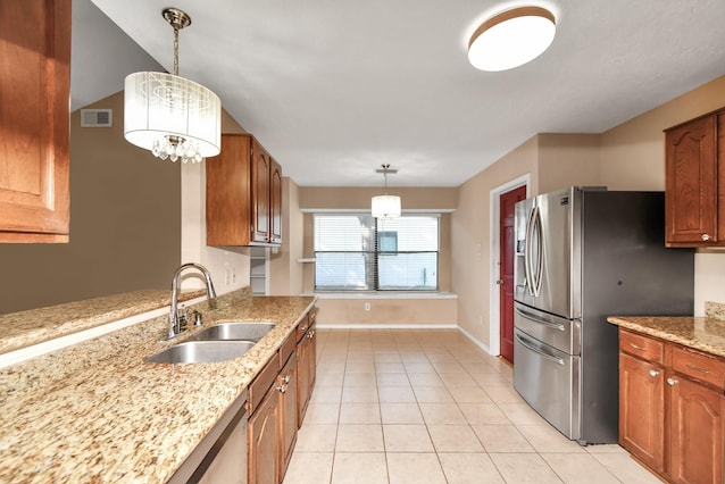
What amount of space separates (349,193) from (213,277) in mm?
3477

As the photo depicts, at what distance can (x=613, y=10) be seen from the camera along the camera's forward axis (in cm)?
149

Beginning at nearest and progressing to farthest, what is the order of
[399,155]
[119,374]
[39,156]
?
[39,156]
[119,374]
[399,155]

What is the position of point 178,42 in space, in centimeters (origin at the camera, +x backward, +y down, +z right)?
(-170, -108, -100)

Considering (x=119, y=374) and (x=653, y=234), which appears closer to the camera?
(x=119, y=374)

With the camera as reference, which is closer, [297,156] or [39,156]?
[39,156]

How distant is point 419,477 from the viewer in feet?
6.37

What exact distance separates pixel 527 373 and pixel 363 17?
2.96 m

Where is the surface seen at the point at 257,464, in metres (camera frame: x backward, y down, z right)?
(-1.34, 0.95, -0.45)

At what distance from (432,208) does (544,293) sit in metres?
3.30

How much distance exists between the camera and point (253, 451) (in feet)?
4.30

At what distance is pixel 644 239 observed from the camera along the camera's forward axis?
2.26 metres

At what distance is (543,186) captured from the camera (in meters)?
3.06

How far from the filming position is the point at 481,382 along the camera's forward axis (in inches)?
130

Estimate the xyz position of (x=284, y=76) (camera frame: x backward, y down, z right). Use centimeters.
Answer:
(-206, -108, -51)

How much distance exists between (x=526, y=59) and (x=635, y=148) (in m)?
1.86

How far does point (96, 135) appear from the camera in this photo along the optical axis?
2767 mm

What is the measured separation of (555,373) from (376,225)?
4.00 meters

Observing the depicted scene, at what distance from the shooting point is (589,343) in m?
2.26

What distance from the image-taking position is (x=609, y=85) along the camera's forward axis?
7.19 ft

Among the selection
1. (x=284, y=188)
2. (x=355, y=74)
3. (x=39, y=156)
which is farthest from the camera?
(x=284, y=188)

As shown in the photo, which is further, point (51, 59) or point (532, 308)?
point (532, 308)

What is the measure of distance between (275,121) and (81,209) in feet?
5.91
